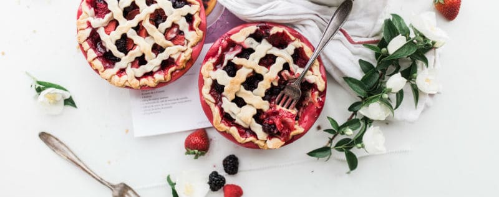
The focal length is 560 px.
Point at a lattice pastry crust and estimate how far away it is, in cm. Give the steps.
Position in the image: (262, 85)
Endpoints: (224, 131), (285, 30)
Size in pixels = sqrt((285 - 224)^2 + (131 - 30)^2) = 118 px
True size: about 15.0 cm
Depth = focal length * true size / size in pixels = 560 * 15.0 / 118 = 71.2 cm
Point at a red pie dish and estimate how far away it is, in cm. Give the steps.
Position in the image: (259, 85)
Endpoints: (247, 24), (273, 148)
Size in pixels = sqrt((273 - 247)^2 + (148 - 24)^2) = 127 px
True size: about 16.3 cm
Depth = focal length * true size / size in pixels = 560 * 16.3 / 127 = 71.9 cm
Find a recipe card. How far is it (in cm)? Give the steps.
Position in the image: (178, 92)
Endpoints: (143, 136), (232, 14)
Size in pixels = sqrt((232 - 143)^2 + (136 - 14)^2) = 151 px
True size: about 21.3 cm
Depth = focal length * true size / size in pixels = 560 * 21.3 / 151 = 79.0 cm
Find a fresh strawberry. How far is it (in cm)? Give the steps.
Position in the image: (197, 143)
Endpoints: (191, 154), (204, 129)
Size in pixels = sqrt((204 - 191)^2 + (154 - 129)^2) = 28 px
True size: about 3.9 cm
Depth = focal length * true size / size in pixels = 560 * 3.9 / 28 = 78.0 cm
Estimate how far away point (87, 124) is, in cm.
79.9
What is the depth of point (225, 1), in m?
0.758
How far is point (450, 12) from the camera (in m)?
0.778
